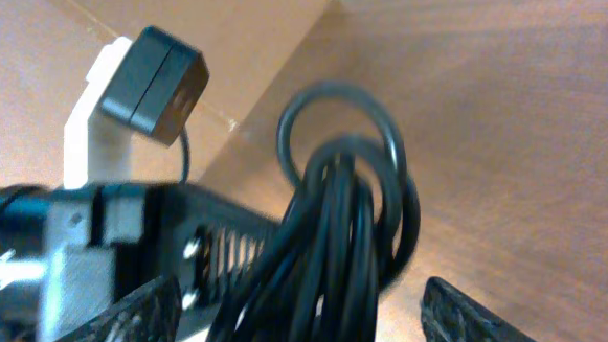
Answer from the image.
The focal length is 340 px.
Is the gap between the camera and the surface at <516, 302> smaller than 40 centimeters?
yes
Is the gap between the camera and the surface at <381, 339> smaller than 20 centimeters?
no
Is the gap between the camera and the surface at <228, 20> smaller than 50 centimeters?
no
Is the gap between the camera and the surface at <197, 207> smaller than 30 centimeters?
yes
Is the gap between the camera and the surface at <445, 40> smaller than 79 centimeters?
yes
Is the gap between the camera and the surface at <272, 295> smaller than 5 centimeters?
no
